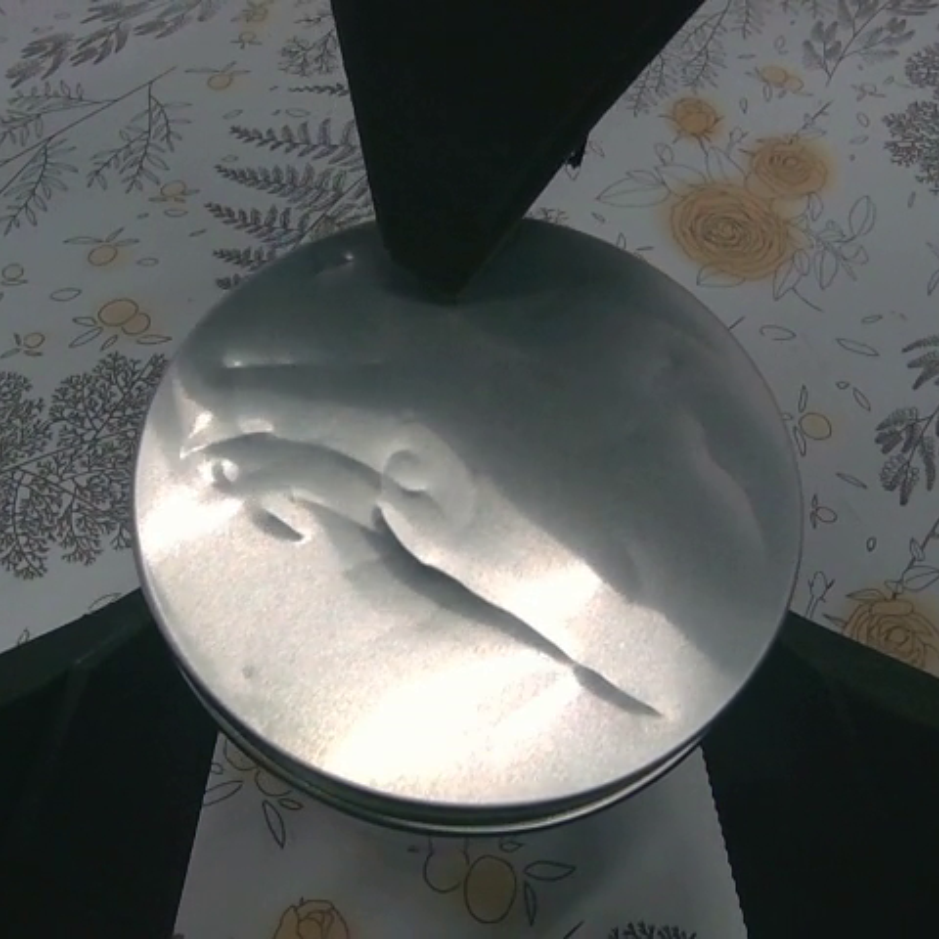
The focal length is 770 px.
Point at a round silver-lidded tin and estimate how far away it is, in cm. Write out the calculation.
Position in the image: (470, 546)
Endpoints: (138, 536), (801, 520)
Span in pixels = √((801 − 138)² + (536 − 520)²) = 663 px
Real span ≈ 7.9 cm
Depth = focal length × real span ÷ span in pixels = 770 × 7.9 ÷ 663 = 9.2 cm
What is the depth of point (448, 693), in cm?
8.1
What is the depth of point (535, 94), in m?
0.088
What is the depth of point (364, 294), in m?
0.105
